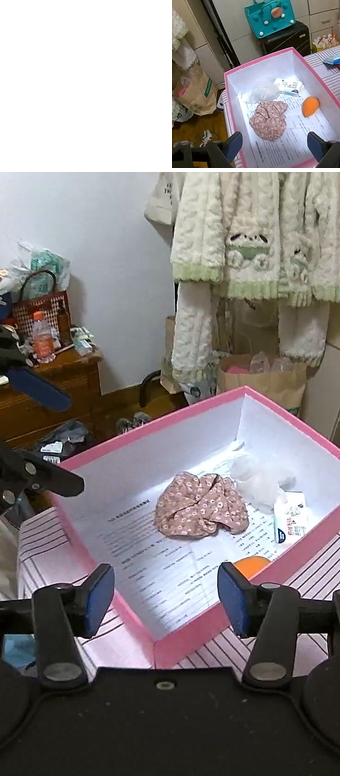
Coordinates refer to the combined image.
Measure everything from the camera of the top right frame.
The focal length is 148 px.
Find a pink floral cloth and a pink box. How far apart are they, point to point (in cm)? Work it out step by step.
Pink floral cloth: at (269, 120), depth ≈ 35.3 cm
Pink box: at (259, 61), depth ≈ 39.2 cm
Gap in the image plane ≈ 15.7 cm
Depth gap = 39.2 - 35.3 = 3.9 cm
Total distance = sqrt(gap in the image plane^2 + depth gap^2) = sqrt(15.7^2 + 3.9^2) = 16.2 cm
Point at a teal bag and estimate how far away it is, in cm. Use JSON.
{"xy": [271, 19], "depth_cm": 84.0}
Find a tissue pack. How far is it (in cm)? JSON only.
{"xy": [289, 87], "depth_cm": 41.8}
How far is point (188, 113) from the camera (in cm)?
109.7
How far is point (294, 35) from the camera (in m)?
0.926
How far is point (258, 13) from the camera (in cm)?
77.3
